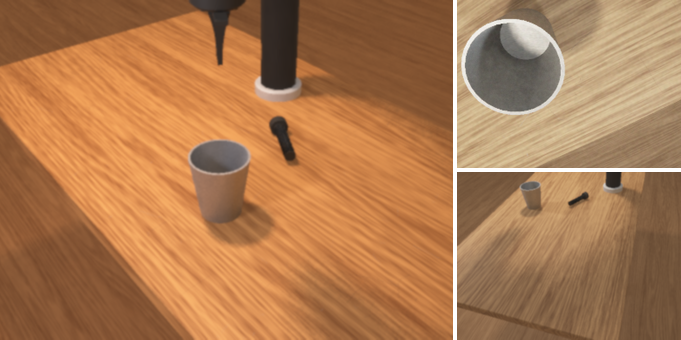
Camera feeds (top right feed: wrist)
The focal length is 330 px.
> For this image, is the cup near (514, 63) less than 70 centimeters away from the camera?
Yep
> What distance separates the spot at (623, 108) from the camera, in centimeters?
39.1
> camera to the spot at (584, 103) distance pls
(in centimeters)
38.8
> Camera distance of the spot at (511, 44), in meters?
0.351
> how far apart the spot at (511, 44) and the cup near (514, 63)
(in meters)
0.021
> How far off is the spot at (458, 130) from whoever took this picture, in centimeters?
40.4
